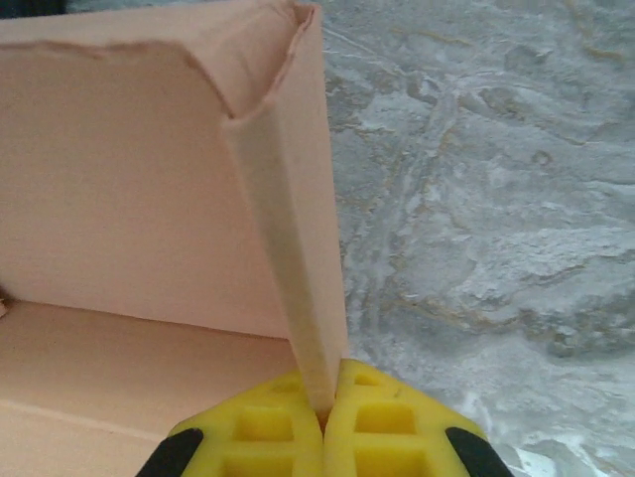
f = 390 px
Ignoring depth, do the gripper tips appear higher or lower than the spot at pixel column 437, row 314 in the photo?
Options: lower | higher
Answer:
lower
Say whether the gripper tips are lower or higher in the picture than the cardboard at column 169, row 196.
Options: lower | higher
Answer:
lower
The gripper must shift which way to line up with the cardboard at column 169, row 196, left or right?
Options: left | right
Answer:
left
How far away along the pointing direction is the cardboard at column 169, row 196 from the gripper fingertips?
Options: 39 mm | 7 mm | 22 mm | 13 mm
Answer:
39 mm
